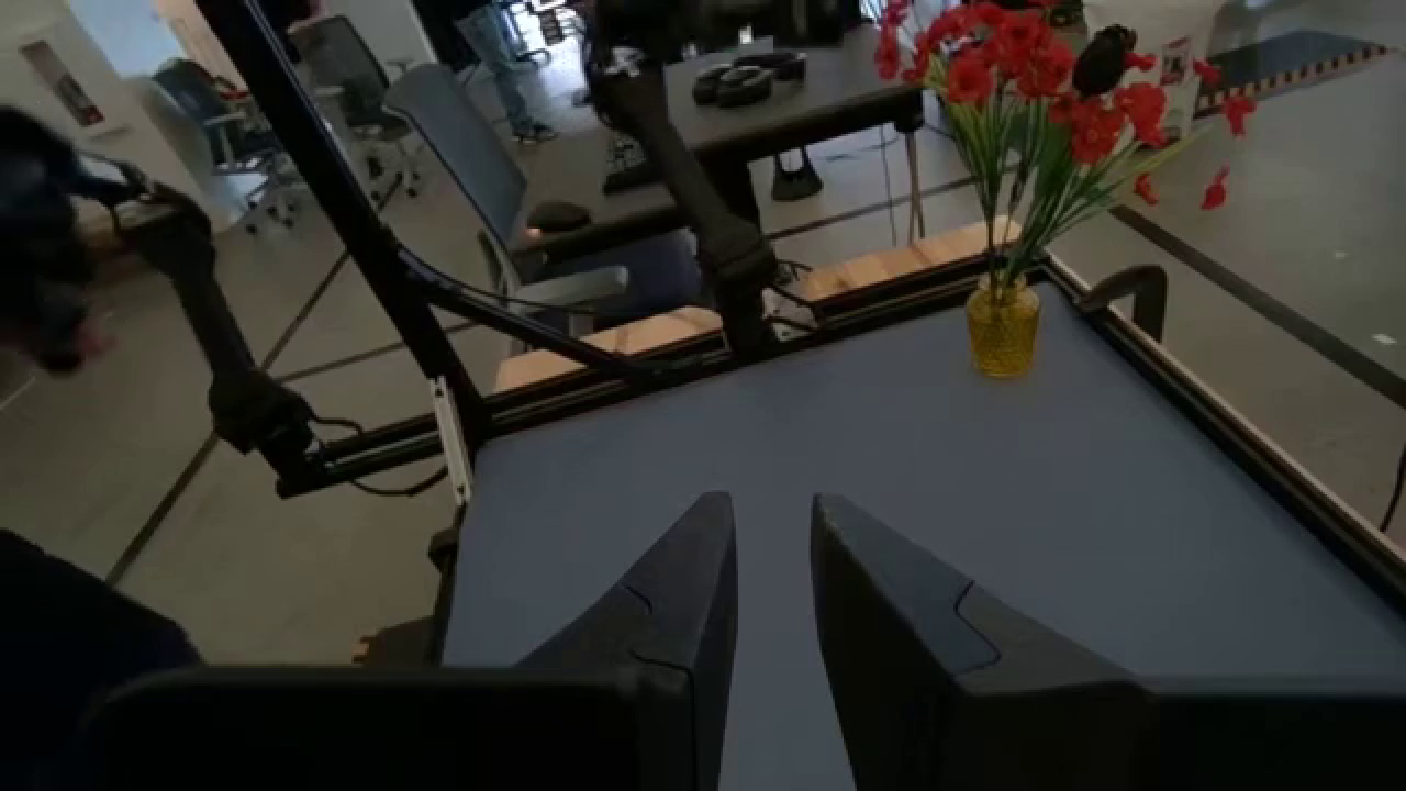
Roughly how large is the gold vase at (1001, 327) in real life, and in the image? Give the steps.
Real size ~ 9.5 cm
Endpoints: (999, 377), (1004, 289)
Apparent size = sqrt((1004 - 999)**2 + (377 - 289)**2) = 88 px
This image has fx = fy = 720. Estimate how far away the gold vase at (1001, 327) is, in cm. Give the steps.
Depth = focal length * real size / apparent size = 720 * 9.5 / 88 = 77.7 cm
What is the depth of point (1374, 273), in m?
1.984
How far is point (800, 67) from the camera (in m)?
1.289
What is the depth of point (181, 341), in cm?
371.2
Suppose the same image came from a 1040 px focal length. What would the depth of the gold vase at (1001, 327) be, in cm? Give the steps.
Depth = focal length * real size / apparent size = 1040 * 9.5 / 88 = 112.3 cm
